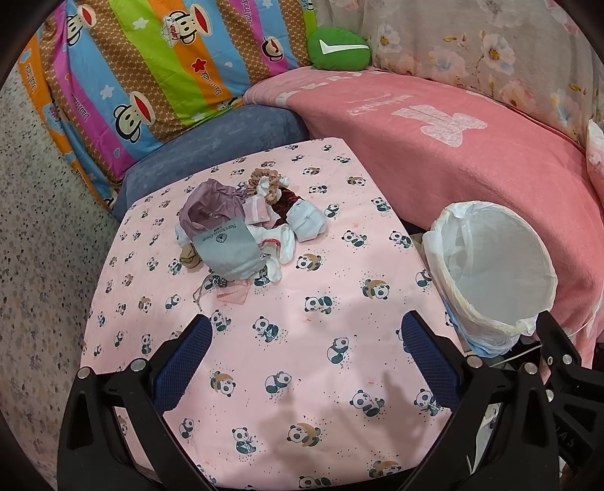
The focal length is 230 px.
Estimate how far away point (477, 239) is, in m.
0.371
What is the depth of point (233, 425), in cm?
20.1
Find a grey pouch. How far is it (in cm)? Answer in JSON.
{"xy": [229, 249], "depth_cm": 28.2}
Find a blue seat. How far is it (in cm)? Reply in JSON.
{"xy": [246, 130], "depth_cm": 73.7}
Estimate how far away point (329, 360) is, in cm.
23.9
